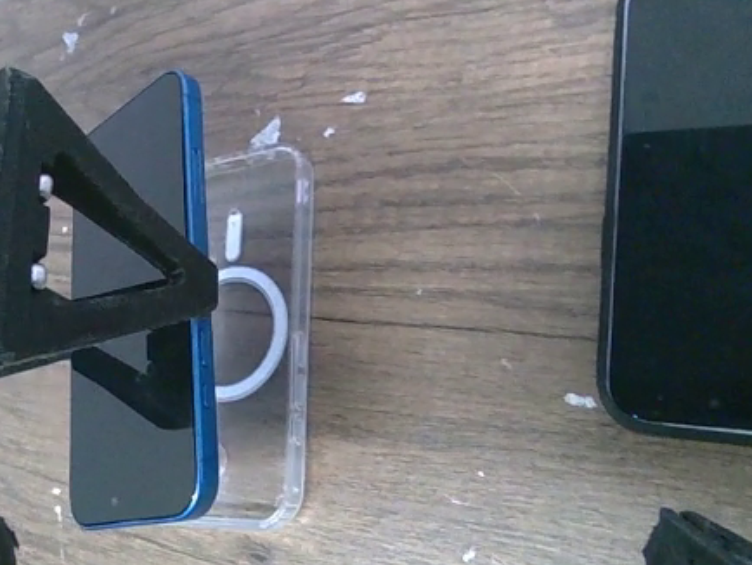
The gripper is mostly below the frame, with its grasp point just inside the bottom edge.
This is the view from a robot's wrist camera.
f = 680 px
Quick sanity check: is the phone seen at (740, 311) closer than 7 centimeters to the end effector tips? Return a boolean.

false

